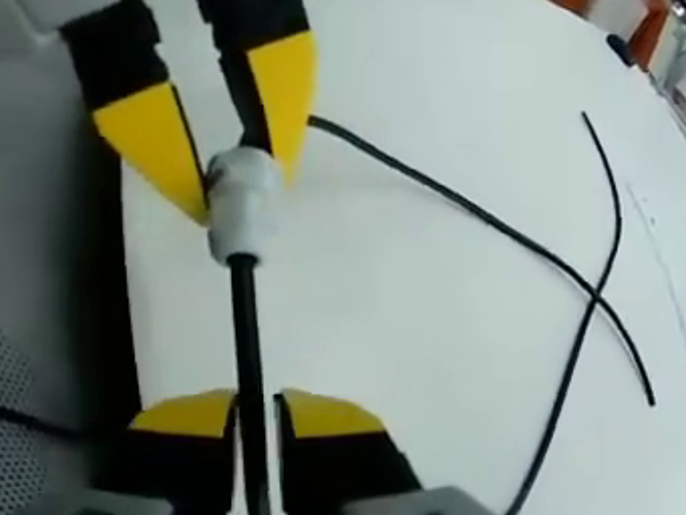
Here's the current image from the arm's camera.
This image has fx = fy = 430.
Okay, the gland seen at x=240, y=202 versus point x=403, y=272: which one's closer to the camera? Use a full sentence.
Measured from the camera, the closer of the gland seen at x=240, y=202 and point x=403, y=272 is the gland seen at x=240, y=202.

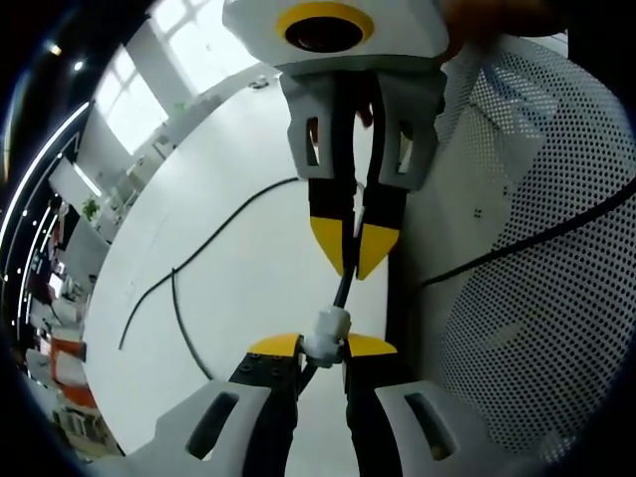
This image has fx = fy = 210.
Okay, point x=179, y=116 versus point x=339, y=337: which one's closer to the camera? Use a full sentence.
Measured from the camera, the closer of point x=179, y=116 and point x=339, y=337 is point x=339, y=337.

